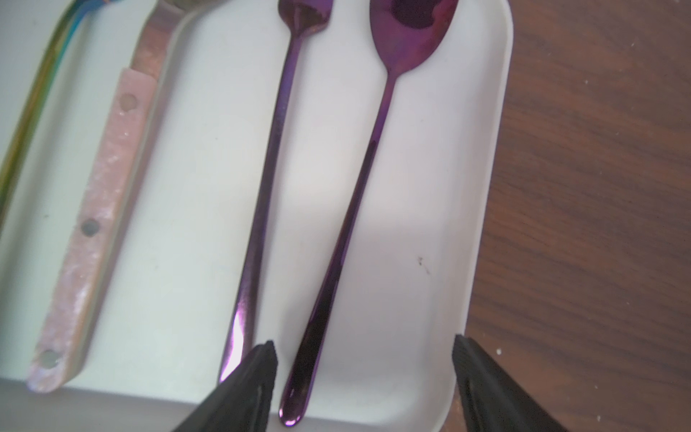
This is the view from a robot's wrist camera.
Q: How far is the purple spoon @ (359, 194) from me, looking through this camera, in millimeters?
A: 112 millimeters
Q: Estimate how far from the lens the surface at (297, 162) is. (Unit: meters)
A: 0.110 meters
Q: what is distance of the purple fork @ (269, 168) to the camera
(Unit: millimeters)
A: 107 millimeters
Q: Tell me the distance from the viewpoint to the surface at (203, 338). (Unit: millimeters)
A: 104 millimeters
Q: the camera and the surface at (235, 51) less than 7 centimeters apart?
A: no
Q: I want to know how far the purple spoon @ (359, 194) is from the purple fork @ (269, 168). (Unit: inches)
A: 1.6 inches
